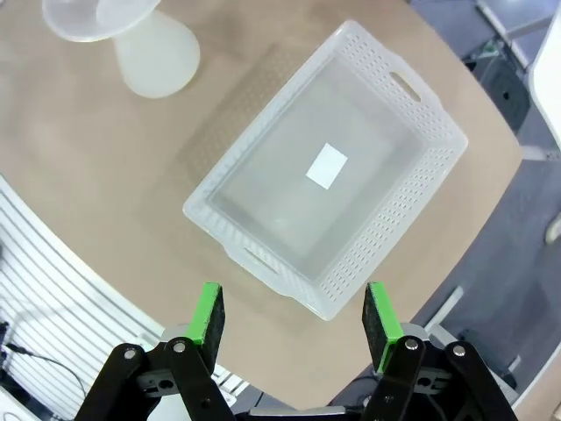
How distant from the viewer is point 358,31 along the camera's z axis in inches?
12.76

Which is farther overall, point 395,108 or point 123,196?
point 395,108

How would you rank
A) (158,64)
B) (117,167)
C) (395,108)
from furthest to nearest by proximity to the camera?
(395,108), (117,167), (158,64)

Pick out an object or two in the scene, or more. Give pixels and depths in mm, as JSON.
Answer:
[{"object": "white label", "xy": [326, 166], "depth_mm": 415}]

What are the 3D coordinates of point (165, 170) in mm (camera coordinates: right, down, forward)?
(-150, -56, 385)

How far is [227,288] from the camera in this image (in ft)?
1.363

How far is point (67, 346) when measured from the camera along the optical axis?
20.56 inches

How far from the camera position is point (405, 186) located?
42.5 centimetres

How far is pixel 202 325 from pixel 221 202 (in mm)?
300

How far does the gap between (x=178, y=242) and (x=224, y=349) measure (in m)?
0.169

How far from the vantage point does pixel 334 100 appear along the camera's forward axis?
405mm

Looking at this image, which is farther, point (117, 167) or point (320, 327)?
point (320, 327)

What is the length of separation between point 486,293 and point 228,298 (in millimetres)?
1654

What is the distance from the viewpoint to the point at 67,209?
0.370 m

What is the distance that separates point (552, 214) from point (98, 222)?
90.74 inches

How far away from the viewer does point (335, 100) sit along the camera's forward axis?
0.405m

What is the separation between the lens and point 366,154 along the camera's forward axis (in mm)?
422

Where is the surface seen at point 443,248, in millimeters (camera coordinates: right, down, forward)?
(258, 54, 460)
